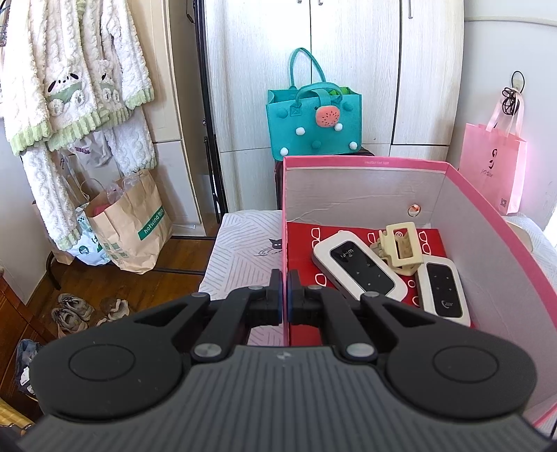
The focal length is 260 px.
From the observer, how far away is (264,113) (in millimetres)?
896

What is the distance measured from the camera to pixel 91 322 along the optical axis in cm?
83.2

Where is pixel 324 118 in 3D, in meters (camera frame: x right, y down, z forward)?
(0.127, -0.283, 0.722)

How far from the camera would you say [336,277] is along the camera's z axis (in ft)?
0.750

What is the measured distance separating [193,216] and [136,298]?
1.627 feet

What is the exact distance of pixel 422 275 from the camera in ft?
0.785

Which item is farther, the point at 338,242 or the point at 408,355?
the point at 338,242

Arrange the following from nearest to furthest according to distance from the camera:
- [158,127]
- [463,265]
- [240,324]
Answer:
[240,324]
[463,265]
[158,127]

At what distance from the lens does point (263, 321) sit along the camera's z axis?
9.5cm

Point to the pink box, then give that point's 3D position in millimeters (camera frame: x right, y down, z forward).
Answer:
[487,222], at (204, 8, 198)

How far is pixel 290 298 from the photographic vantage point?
0.101m

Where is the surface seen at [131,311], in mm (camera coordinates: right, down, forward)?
(-632, 408, 906)

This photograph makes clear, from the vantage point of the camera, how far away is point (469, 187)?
22.9 cm

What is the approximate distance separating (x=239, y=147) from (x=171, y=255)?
0.658 meters

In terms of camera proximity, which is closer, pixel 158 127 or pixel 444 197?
pixel 444 197

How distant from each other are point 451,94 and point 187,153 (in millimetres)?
1218

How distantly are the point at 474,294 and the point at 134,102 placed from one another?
1.005 meters

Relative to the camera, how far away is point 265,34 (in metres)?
0.725
